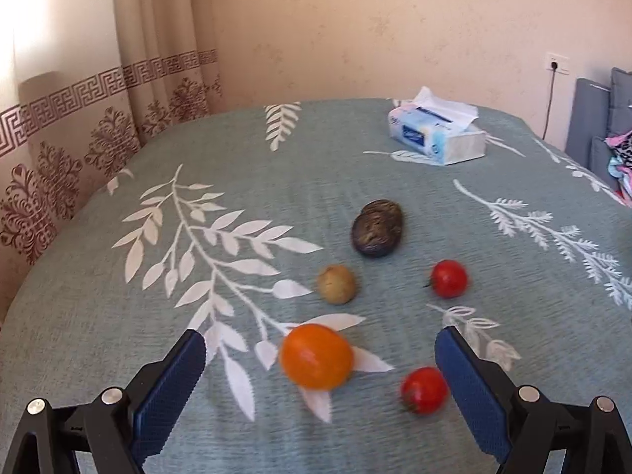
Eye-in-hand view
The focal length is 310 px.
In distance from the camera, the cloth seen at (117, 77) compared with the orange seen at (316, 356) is farther.
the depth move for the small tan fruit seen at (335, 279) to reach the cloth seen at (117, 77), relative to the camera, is farther
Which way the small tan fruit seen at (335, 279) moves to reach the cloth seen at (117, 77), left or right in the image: left.
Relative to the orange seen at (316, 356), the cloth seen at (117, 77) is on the left in the image.
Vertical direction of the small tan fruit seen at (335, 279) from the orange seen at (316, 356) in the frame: up
